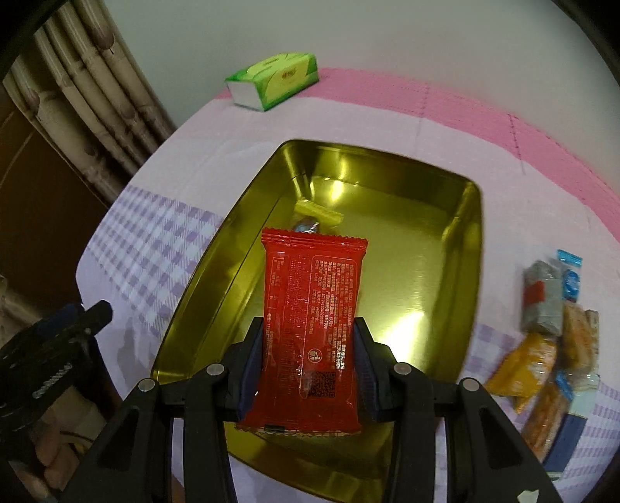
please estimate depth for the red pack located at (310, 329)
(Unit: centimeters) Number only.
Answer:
10.6
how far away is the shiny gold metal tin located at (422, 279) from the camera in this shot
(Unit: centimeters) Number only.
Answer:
17.0
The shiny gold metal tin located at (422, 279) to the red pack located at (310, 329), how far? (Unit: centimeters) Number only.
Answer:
10.9
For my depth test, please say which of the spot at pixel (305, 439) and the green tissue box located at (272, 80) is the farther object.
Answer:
green tissue box located at (272, 80)
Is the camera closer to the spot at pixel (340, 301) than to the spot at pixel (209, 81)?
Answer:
Yes.
